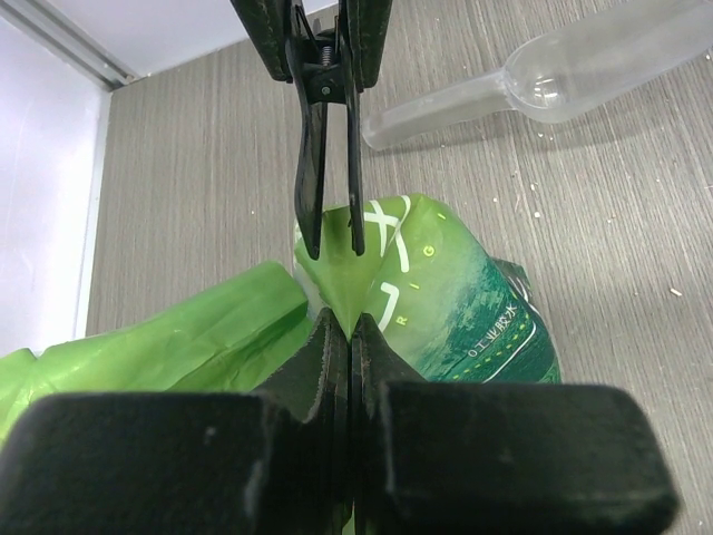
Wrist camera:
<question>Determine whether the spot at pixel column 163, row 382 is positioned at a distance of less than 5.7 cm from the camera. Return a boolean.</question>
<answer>false</answer>
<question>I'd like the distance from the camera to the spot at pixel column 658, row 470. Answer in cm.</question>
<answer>3.1</answer>
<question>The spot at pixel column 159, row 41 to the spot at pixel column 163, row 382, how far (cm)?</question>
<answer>50.2</answer>
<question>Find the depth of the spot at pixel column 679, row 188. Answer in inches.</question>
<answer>10.9</answer>
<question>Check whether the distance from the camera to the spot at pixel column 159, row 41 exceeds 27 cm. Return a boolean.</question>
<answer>true</answer>
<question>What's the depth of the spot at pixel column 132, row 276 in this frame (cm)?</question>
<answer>42.2</answer>
